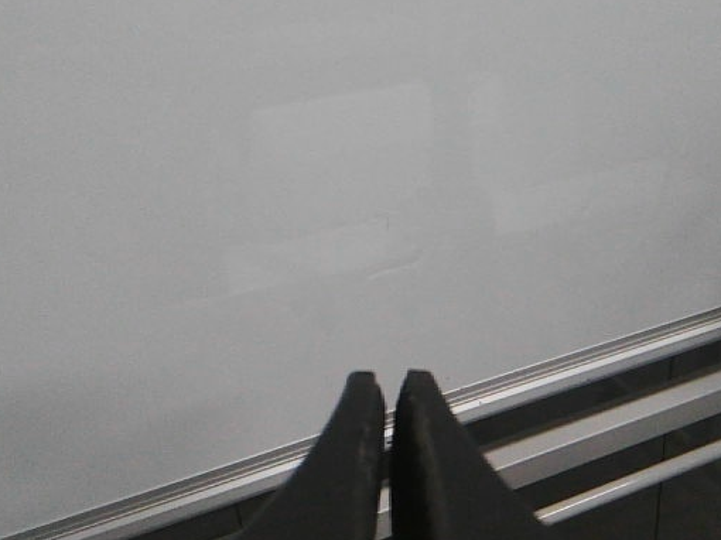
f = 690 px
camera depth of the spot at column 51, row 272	25.9 centimeters
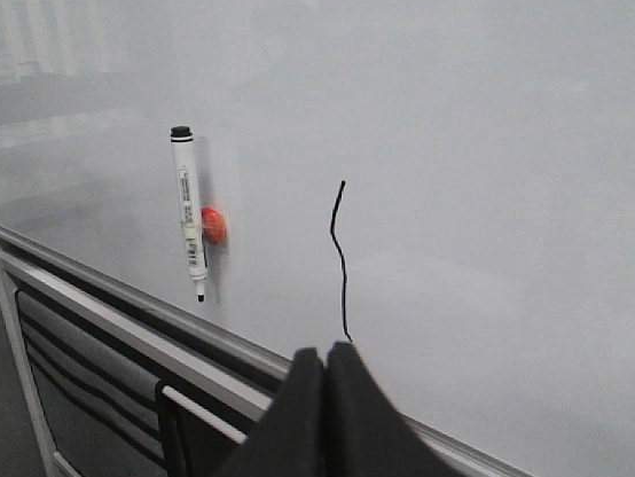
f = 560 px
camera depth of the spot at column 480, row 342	29.5 centimeters
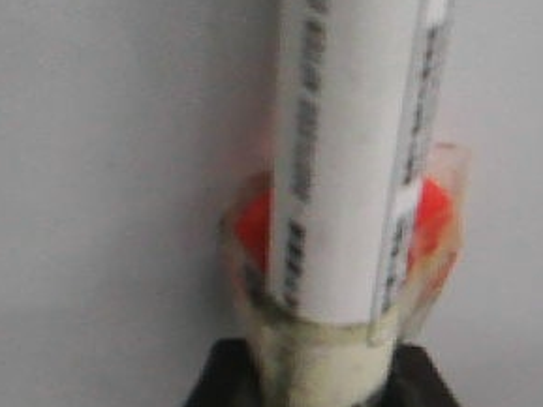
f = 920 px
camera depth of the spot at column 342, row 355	10.0 centimeters
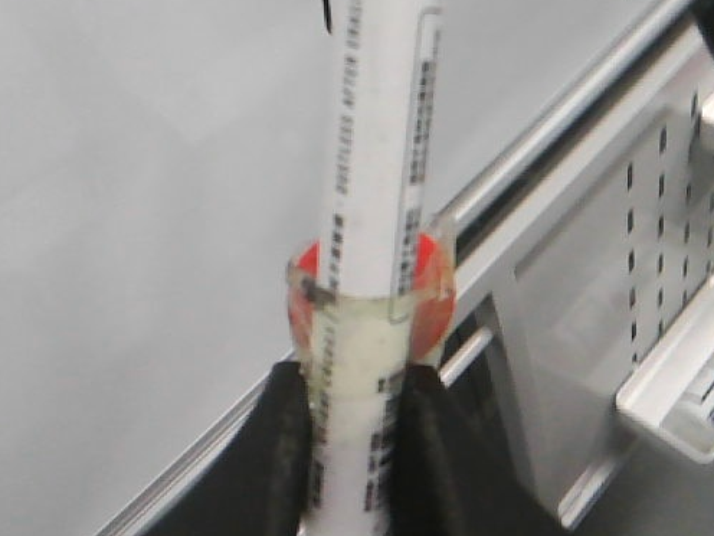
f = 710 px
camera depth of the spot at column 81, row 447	24.6 centimeters
